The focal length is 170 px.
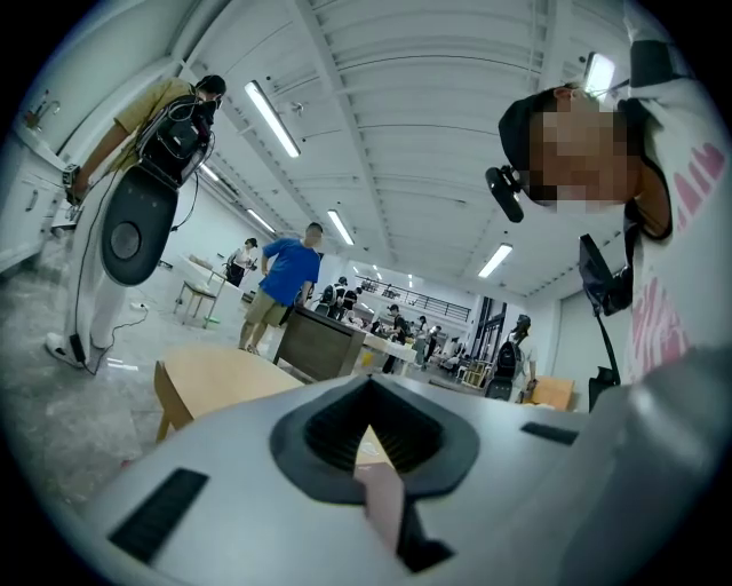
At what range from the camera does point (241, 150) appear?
2.288 metres

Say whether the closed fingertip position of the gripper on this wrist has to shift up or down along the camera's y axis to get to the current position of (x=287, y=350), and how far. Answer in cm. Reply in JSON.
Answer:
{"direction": "down", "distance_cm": 59.5}

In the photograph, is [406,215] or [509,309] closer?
[406,215]

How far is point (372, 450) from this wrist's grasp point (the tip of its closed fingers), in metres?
0.511

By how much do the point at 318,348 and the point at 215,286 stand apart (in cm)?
156.6

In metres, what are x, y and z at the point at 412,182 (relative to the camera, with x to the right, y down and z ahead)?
(0.655, -1.549, 2.168)

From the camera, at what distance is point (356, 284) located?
444.3 cm

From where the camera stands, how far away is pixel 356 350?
183.1 cm

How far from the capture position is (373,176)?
7.603 feet

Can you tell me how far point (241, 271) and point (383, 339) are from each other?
302.7 cm

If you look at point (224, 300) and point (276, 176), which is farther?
point (276, 176)

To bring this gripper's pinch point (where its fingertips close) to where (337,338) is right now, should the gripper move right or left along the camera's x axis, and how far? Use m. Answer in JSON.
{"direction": "left", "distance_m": 0.289}

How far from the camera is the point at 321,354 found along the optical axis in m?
1.619

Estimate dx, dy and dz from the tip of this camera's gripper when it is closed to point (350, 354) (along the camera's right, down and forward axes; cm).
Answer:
(-17.1, 59.8, 157.5)

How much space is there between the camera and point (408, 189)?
91.18 inches

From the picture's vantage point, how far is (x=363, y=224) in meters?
3.724

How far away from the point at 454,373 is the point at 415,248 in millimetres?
3813

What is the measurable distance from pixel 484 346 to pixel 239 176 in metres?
7.982

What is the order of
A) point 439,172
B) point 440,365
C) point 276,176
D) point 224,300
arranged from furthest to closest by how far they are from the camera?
point 440,365 > point 276,176 > point 224,300 > point 439,172

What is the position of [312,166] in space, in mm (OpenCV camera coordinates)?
(-910, -2112, 2464)

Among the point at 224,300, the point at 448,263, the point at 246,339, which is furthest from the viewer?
the point at 448,263

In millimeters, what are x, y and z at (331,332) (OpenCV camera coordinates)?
(-355, 421, 1674)

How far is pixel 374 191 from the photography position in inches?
99.45

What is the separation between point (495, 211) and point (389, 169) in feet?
5.284

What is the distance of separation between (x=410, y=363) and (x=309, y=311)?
1906 millimetres

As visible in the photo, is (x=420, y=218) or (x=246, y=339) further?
(x=420, y=218)

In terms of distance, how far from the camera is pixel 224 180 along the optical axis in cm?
325.5
